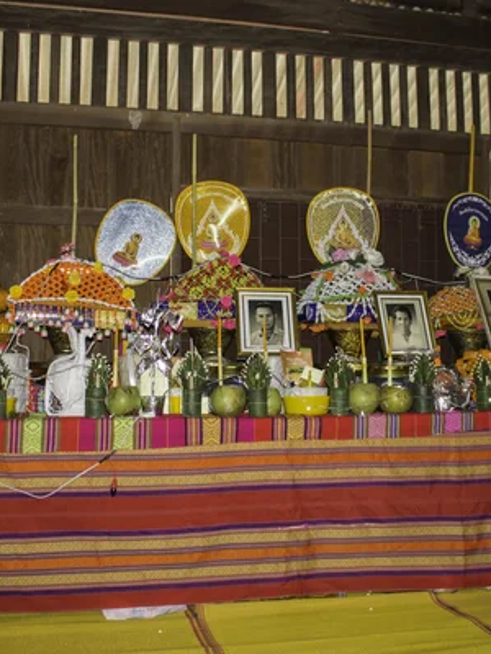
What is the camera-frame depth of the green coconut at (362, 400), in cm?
313.3
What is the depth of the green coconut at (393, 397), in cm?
317.2
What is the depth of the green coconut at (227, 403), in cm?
299.0
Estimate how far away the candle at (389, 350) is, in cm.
354.2
